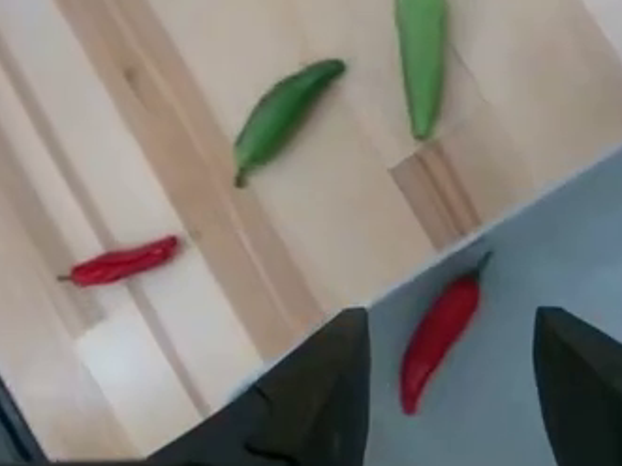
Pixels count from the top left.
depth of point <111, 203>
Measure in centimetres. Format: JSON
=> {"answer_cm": 28.2}
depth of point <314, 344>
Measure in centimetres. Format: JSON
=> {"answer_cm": 8.9}
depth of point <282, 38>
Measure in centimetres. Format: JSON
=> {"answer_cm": 23.5}
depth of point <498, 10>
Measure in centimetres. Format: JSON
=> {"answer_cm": 19.9}
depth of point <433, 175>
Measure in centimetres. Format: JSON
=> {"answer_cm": 21.8}
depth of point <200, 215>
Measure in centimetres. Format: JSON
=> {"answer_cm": 26.3}
